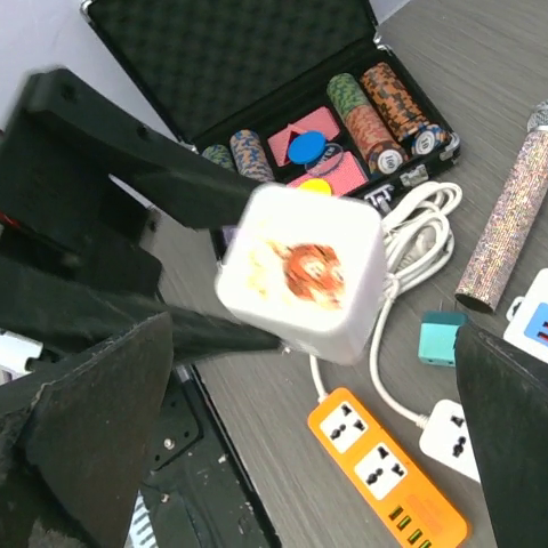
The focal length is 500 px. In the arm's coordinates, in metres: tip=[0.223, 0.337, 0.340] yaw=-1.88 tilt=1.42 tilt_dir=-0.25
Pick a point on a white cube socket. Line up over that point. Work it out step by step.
White cube socket: at (299, 284)
Where the gripper would land: (458, 478)
Error right in the picture ≈ -0.014 m
Error up in the picture ≈ 0.031 m
Picture right, in the arm's axes = (cos(yaw), sin(yaw)) = (cos(-1.88), sin(-1.88)) = (-0.304, -0.953)
Picture up, in the arm's axes = (-sin(yaw), cos(yaw)) = (0.953, -0.304)
Move = error right × picture right + error up × picture up = -0.014 × (-0.304, -0.953) + 0.031 × (0.953, -0.304) = (0.034, 0.004) m
New position = tip + move = (0.223, 0.337) + (0.034, 0.004) = (0.257, 0.341) m
Length of the move = √(0.034² + 0.004²) = 0.034 m
Lined up already (within 0.02 m)? 0.034 ≥ 0.02, so no
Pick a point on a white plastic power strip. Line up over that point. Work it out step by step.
White plastic power strip: at (538, 313)
Where the gripper would land: (458, 478)
Error right in the picture ≈ 0.088 m
Error up in the picture ≈ 0.120 m
Picture right, in the arm's axes = (cos(yaw), sin(yaw)) = (cos(-1.88), sin(-1.88)) = (-0.304, -0.953)
Picture up, in the arm's axes = (-sin(yaw), cos(yaw)) = (0.953, -0.304)
Move = error right × picture right + error up × picture up = 0.088 × (-0.304, -0.953) + 0.120 × (0.953, -0.304) = (0.088, -0.120) m
New position = tip + move = (0.223, 0.337) + (0.088, -0.120) = (0.311, 0.217) m
Length of the move = √(0.088² + (-0.120)²) = 0.149 m
Lined up already (within 0.02 m)? 0.149 ≥ 0.02, so no
